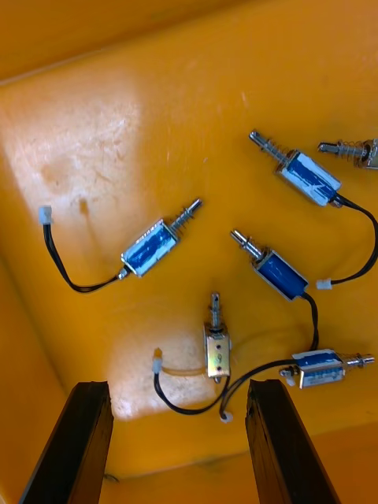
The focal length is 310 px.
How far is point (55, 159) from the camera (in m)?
0.17
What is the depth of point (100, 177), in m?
0.17
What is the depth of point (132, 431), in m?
0.21
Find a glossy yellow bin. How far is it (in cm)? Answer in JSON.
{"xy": [114, 121], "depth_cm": 16.2}
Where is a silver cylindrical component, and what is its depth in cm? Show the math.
Position in the image: (257, 254)
Edges: (231, 231), (262, 259)
Apparent size = √((262 - 231)² + (259 - 231)²) = 42 px
Actual size ≈ 2.3 cm
Depth = focal length · actual size / apparent size = 310 · 2.3 / 42 = 17.0 cm
